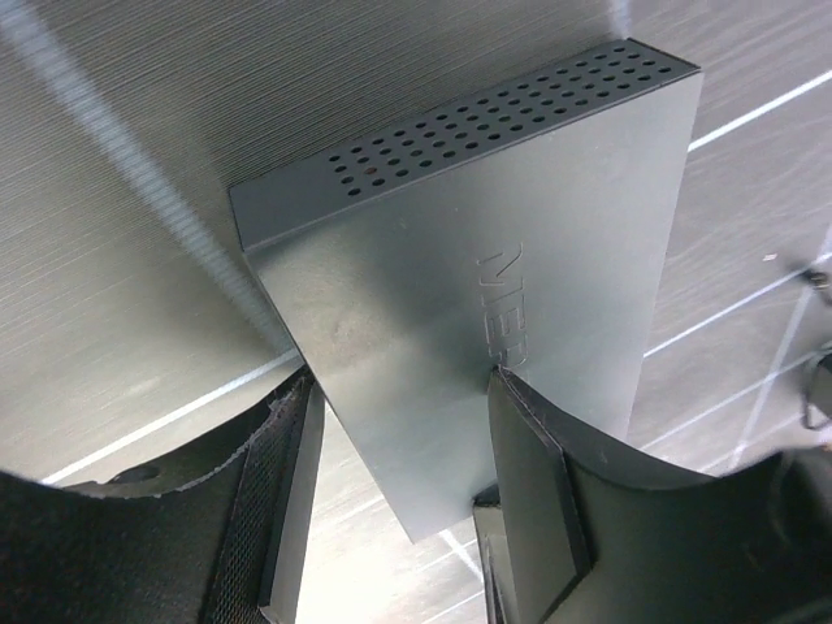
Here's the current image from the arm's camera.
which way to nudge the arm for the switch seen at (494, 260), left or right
Going by the photo, right.
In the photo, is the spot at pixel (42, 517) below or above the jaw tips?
The spot at pixel (42, 517) appears below the jaw tips in the photo.
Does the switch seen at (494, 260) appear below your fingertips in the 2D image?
No.
